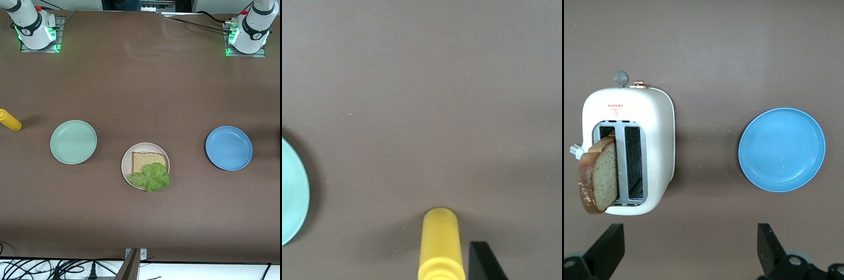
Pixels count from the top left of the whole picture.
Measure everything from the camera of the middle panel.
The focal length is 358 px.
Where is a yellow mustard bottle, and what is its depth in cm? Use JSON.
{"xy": [441, 259], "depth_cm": 36.0}
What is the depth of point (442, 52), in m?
0.455
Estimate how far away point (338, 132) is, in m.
0.491
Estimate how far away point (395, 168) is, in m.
0.489
